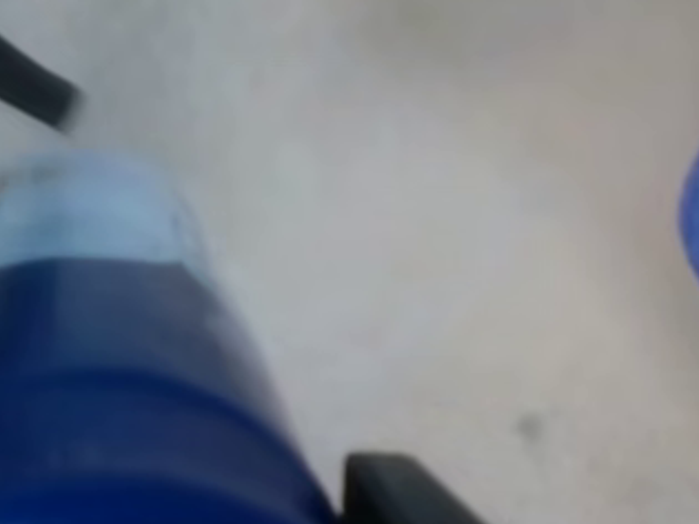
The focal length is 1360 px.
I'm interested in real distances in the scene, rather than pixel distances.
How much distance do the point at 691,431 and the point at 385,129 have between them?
0.501ft

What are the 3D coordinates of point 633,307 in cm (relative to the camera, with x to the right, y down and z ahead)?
(9.1, 1.5, 45.1)

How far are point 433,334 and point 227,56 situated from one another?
146 mm

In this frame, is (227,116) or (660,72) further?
(227,116)

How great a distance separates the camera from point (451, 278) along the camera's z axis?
1.567ft

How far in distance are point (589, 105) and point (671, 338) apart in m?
0.086

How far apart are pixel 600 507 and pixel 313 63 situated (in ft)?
0.646

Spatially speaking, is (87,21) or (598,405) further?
(87,21)

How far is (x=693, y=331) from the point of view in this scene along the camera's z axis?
442mm

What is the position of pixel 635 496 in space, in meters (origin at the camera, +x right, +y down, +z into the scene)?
(0.088, 0.073, 0.435)

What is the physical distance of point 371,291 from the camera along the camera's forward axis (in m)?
0.487

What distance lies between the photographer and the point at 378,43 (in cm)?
51.4

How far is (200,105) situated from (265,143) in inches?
1.38

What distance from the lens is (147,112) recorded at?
546 mm

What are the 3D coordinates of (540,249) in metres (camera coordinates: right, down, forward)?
(0.064, -0.004, 0.468)

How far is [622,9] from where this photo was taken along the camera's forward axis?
0.480 metres

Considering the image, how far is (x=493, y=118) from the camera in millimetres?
488

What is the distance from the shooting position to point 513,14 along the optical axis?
496 mm

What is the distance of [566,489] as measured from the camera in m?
0.443

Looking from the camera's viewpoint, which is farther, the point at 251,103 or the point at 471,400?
the point at 251,103

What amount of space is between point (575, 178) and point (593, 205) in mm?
12
